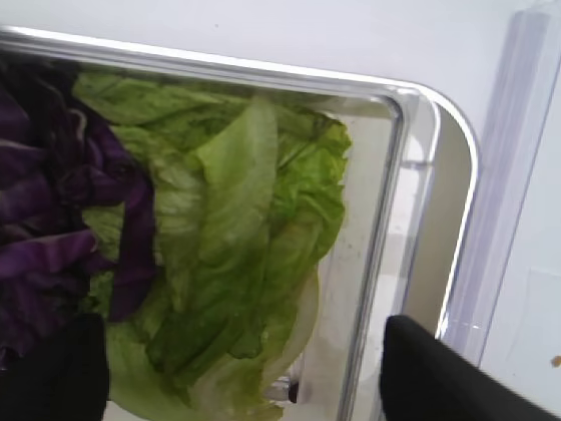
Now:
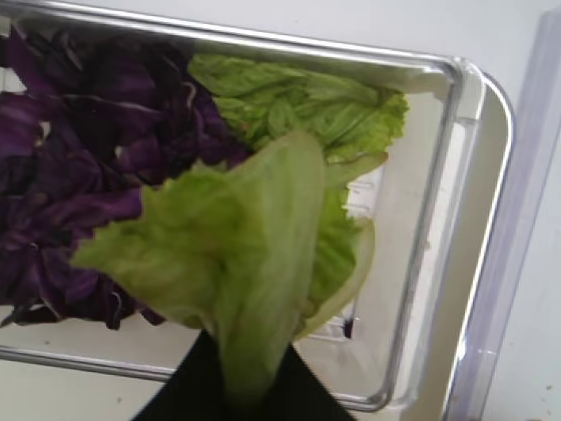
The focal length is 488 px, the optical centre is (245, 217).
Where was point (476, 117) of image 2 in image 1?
[428, 160]
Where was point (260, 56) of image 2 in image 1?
[164, 77]
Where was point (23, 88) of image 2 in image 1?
out of view
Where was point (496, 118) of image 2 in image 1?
[455, 153]
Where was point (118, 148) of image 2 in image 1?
out of view
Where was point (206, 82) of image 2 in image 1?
[100, 108]
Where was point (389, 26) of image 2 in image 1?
[330, 32]
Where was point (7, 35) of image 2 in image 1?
out of view
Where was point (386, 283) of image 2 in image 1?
[334, 334]
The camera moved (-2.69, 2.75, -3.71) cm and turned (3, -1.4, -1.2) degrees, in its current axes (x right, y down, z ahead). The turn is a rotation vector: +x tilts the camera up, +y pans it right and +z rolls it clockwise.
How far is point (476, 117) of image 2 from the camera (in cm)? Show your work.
In image 1: (428, 160)
Lens distortion: small
With the camera's turn undone = (428, 160) rotated by (-3, 1.4, 1.2) degrees = (442, 189)
Disparity in y = 189 − 117 = 72 px
Pixels from centre = 189 − 217 = -28 px
Depth = (focal length × move down − pixels from centre × move ahead) / disparity = (488 × 2.75 − (-28) × (-3.71)) / 72 = (1342 − 103.88) / 72 = 1238.12 / 72 = 17.2 cm
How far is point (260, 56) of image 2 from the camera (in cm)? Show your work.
In image 1: (164, 77)
Lens distortion: small
With the camera's turn undone = (164, 77) rotated by (-3, 1.4, 1.2) degrees = (180, 103)
Disparity in x = 180 − 260 = -80 px
Pixels from centre = 180 − 245 = -65 px
Depth = (focal length × move right − pixels from centre × move ahead) / disparity = (488 × (-2.69) − (-65) × (-3.71)) / (-80) = (-1312.72 − 241.15) / (-80) = -1553.87 / (-80) = 19.4 cm
